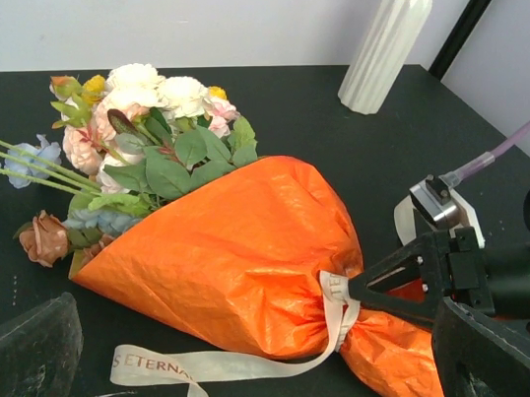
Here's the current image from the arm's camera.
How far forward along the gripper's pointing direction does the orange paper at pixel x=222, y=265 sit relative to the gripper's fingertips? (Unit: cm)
Moving straight along its axis, the tool tip reaches the level of the orange paper at pixel x=222, y=265 after 18.3 cm.
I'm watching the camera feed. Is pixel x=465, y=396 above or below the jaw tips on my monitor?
Pixel x=465, y=396 appears below the jaw tips in the picture.
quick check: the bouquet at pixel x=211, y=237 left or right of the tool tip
Relative to my fingers, the bouquet at pixel x=211, y=237 is on my left.
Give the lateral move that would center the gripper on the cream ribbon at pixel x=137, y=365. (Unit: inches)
To line the gripper up with the cream ribbon at pixel x=137, y=365, it needs to move 3.9 in left.
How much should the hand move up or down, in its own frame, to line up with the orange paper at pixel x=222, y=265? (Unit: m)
The gripper's vertical error to the orange paper at pixel x=222, y=265, expressed in its own frame, is 0.119 m down.
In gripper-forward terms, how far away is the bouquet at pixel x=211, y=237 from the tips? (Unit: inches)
Only counting the approach direction, the bouquet at pixel x=211, y=237 is forward of the fingertip plane by 8.0 in.
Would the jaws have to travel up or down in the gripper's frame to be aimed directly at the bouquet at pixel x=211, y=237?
In the tool frame, pointing straight at the bouquet at pixel x=211, y=237 requires the gripper to move down.
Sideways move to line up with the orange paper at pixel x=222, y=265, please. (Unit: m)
With respect to the gripper tips, the lateral displacement of the orange paper at pixel x=222, y=265 is 0.031 m left.
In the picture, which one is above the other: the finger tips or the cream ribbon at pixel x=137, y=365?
The finger tips appear above the cream ribbon at pixel x=137, y=365 in the picture.
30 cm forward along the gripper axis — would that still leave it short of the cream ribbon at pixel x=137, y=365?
no
